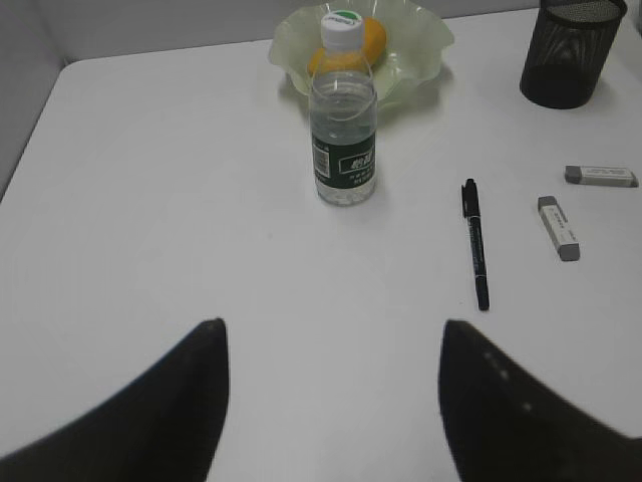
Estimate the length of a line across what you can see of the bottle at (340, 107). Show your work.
Real size ≈ 5.4 cm
Endpoints: (310, 107), (375, 107)
Size in pixels = 375 − 310 = 65 px
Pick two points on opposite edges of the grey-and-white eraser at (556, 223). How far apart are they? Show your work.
Real size ≈ 6.5 cm
Endpoints: (544, 197), (574, 261)
Size in pixels = √((574 − 544)² + (261 − 197)²) = 71 px
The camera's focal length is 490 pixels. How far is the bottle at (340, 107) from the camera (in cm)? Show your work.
Depth = focal length × real size ÷ size in pixels = 490 × 5.4 ÷ 65 = 40.7 cm
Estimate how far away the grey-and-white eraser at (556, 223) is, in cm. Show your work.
Depth = focal length × real size ÷ size in pixels = 490 × 6.5 ÷ 71 = 44.9 cm
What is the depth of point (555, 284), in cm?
40.5
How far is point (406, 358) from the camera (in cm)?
37.0
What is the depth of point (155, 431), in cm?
7.6
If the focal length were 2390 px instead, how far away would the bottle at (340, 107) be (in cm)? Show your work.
Depth = focal length × real size ÷ size in pixels = 2390 × 5.4 ÷ 65 = 198.6 cm
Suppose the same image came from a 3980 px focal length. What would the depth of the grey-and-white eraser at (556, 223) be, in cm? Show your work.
Depth = focal length × real size ÷ size in pixels = 3980 × 6.5 ÷ 71 = 364.4 cm
